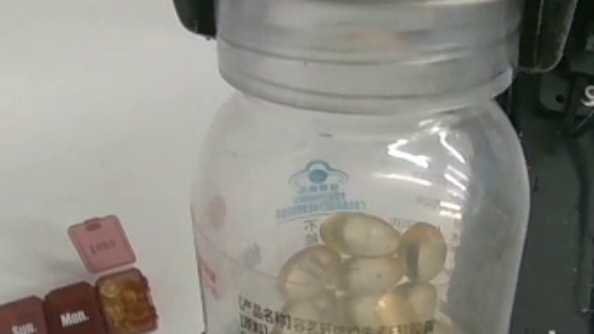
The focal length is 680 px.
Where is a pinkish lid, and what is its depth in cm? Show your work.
Position in the image: (102, 240)
Edge pixels: (79, 255), (124, 235)
Apparent size = √((124 − 79)² + (255 − 235)²) = 49 px
True size ≈ 2.8 cm
Distance from the camera = focal length × true size / apparent size = 680 × 2.8 / 49 = 38.9 cm
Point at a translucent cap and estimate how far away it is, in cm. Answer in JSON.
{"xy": [360, 25], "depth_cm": 7.6}
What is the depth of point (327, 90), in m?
0.080
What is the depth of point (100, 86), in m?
0.443
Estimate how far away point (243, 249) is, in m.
0.093
